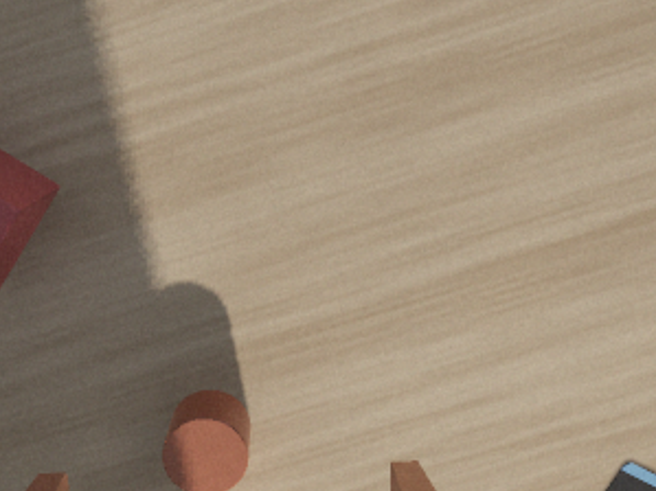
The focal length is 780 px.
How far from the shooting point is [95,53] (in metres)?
0.24

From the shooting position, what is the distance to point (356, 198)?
25.6 cm

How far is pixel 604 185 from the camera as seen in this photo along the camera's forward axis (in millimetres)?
260

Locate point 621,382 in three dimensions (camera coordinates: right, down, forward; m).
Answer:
(0.101, 0.047, 0.277)

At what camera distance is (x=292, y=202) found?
10.03 inches

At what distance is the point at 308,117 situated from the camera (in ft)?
0.81

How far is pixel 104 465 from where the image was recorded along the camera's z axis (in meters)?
0.27

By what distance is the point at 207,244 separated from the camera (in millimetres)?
256

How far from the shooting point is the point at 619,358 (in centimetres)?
27.5

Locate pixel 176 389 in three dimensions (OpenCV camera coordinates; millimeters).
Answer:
(-52, 49, 268)
